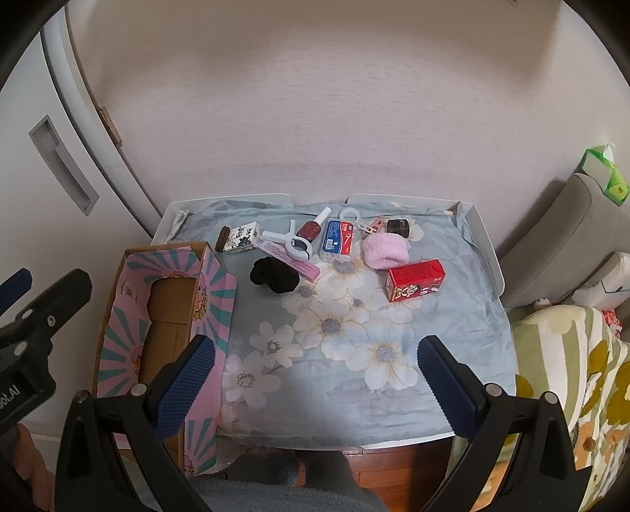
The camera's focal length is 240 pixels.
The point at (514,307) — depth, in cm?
39.6 centimetres.

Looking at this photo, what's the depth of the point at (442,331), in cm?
31.6 centimetres.

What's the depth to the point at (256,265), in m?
0.357 metres.

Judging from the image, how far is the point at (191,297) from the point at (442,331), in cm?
39.9 centimetres.

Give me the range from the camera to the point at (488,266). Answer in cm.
35.0 centimetres.

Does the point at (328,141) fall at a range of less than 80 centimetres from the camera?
Yes.

